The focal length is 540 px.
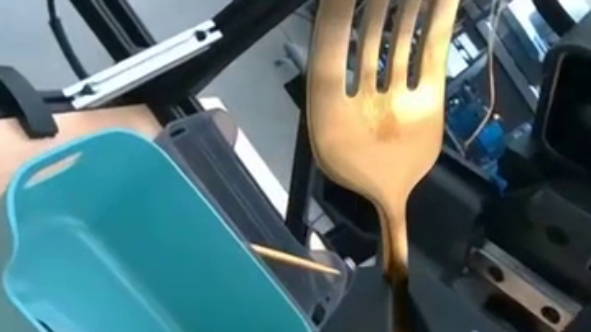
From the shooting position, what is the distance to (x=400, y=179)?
4.11 inches

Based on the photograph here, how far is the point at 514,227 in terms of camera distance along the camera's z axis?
0.521ft

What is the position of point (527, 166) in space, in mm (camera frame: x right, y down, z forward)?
(72, 0, 159)

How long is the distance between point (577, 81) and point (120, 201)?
0.318 metres

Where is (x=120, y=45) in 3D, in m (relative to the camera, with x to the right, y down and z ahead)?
(-0.175, -0.122, 0.569)

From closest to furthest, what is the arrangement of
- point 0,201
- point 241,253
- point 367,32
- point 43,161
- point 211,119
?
1. point 367,32
2. point 0,201
3. point 43,161
4. point 241,253
5. point 211,119

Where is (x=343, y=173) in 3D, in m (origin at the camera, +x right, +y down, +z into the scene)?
(0.009, 0.001, 0.099)

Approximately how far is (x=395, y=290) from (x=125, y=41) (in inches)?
21.20

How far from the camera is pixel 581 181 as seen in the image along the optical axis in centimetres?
15.2

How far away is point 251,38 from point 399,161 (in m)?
0.458

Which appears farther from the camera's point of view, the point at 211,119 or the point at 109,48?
the point at 109,48

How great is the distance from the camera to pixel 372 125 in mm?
104

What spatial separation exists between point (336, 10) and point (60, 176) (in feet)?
0.879

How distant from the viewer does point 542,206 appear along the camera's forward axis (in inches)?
5.97

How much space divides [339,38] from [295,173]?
1.478 ft

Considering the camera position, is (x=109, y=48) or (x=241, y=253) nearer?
(x=241, y=253)

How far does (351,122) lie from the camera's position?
0.102 metres

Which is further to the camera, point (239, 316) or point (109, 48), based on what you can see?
point (109, 48)

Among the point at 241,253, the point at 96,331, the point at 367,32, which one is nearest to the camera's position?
the point at 367,32

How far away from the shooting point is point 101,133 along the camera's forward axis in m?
0.318

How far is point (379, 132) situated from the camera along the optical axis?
0.105m

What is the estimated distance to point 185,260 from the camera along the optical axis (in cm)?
39.3

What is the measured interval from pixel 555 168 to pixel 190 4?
3.729m
